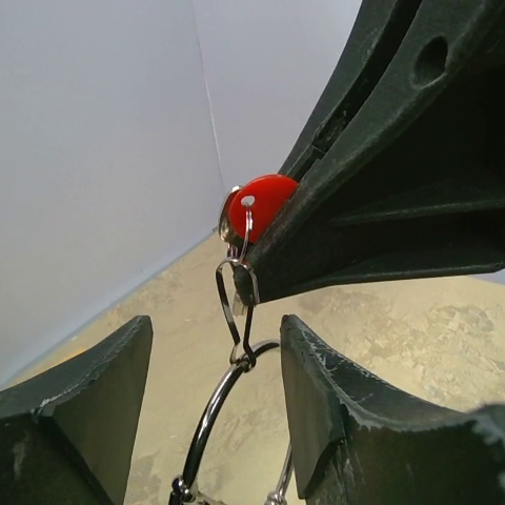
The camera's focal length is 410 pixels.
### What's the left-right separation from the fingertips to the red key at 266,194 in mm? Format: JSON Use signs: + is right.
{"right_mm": 16}

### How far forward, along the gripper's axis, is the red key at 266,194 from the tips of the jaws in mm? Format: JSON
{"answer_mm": 6}

